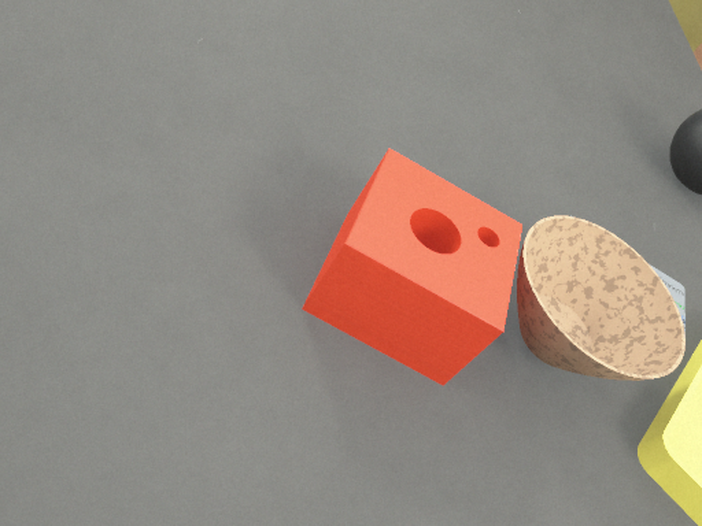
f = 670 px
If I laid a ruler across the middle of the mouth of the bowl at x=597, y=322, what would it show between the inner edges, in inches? 3.4
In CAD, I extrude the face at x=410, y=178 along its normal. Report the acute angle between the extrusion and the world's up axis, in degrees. 0
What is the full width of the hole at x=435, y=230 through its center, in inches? 1.0
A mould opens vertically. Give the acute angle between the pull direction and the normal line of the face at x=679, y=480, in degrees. 90
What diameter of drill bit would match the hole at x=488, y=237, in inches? 0.4
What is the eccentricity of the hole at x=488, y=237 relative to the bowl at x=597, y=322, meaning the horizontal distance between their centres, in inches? 2.6
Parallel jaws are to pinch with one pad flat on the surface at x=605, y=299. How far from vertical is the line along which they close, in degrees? 56
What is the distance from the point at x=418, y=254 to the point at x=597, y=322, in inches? 5.2
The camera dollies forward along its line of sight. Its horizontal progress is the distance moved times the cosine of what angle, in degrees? 46
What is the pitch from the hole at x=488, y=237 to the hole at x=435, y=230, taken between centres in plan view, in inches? 1.1
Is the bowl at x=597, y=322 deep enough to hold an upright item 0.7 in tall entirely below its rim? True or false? True.
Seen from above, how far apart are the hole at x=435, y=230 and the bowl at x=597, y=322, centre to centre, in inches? 3.6
